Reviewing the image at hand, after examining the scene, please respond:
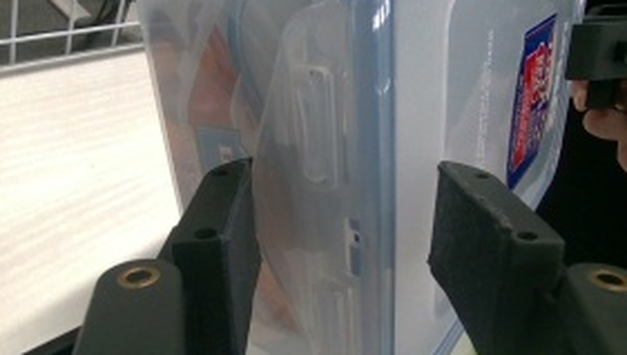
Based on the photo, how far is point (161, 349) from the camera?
0.059 meters

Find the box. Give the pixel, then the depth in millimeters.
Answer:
[331, 112], 105 millimeters

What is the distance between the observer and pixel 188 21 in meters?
0.132

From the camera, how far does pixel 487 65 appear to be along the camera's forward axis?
16.7 cm

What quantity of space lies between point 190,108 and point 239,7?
0.128 ft

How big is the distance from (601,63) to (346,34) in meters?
0.155

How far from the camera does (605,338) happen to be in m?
0.060

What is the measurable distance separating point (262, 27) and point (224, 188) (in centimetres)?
3.8

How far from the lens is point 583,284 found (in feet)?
0.236

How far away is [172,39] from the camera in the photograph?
138 millimetres

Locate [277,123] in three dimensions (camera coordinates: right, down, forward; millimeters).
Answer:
(-9, -13, 118)

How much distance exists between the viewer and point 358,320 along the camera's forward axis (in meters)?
0.127

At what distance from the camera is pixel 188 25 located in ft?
0.435

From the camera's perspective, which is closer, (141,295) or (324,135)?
(141,295)

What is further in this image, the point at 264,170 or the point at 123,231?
the point at 123,231

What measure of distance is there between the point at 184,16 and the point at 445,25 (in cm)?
6.9

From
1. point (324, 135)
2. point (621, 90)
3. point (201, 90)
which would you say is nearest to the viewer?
point (324, 135)

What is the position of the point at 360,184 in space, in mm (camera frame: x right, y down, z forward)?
(10, 2, 108)
